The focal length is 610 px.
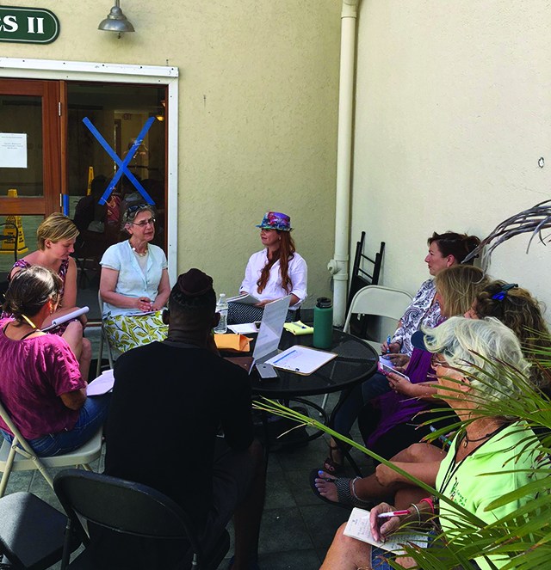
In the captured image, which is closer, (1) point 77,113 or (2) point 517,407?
(2) point 517,407

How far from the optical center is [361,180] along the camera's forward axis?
231 inches

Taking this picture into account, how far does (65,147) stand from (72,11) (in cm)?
116

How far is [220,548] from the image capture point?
222 cm

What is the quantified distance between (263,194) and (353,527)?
170 inches

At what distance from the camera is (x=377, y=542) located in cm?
198

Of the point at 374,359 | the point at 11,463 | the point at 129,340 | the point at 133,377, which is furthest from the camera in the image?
the point at 129,340

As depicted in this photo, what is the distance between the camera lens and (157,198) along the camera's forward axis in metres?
5.91

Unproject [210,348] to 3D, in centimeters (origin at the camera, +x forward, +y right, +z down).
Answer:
(257, -27, 27)

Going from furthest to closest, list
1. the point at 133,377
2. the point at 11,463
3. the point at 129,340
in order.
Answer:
the point at 129,340
the point at 11,463
the point at 133,377

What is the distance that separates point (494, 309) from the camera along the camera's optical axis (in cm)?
253

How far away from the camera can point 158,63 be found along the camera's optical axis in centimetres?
555

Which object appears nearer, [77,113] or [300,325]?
[300,325]

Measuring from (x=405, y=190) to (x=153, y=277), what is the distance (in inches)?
81.4

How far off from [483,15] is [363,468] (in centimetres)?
277

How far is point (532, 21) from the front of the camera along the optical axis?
318 cm

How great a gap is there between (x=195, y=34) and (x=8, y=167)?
2.08 metres

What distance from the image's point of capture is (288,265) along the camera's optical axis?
15.2ft

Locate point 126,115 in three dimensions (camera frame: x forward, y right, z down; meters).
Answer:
(5.71, -1.39, -1.58)

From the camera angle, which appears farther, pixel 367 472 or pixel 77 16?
pixel 77 16

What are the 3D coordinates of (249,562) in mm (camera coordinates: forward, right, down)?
(2564, -110, 1162)

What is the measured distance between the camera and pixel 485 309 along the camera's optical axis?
257 cm

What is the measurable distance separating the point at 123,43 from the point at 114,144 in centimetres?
89
